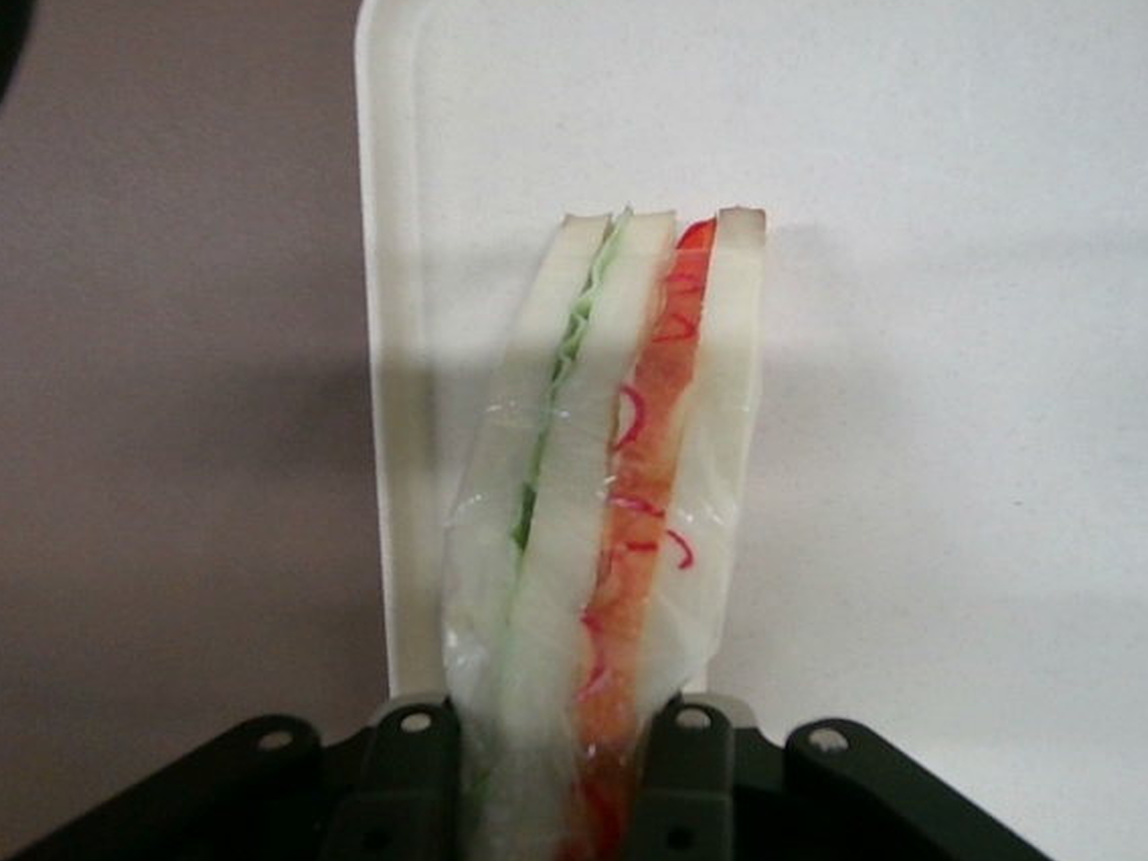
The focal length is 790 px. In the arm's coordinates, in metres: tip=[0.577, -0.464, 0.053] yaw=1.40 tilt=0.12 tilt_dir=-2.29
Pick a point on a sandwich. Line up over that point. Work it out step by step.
Sandwich: pixel (608, 517)
Where the gripper would land: (582, 657)
Gap right in the picture ≈ 0.010 m
Gap up in the picture ≈ 0.037 m
Picture right, in the arm's axes = (cos(yaw), sin(yaw)) = (cos(1.40), sin(1.40)) = (0.170, 0.985)
Picture up, in the arm's axes = (-sin(yaw), cos(yaw)) = (-0.985, 0.170)
Move = gap right × picture right + gap up × picture up = 0.010 × (0.170, 0.985) + 0.037 × (-0.985, 0.170) = (-0.035, 0.016) m
New position = tip + move = (0.577, -0.464) + (-0.035, 0.016) = (0.542, -0.448) m
Distance to move = √((-0.035)² + 0.016²) = 0.038 m
Lined up before moving (within 0.02 m)? 0.038 ≥ 0.02, so no
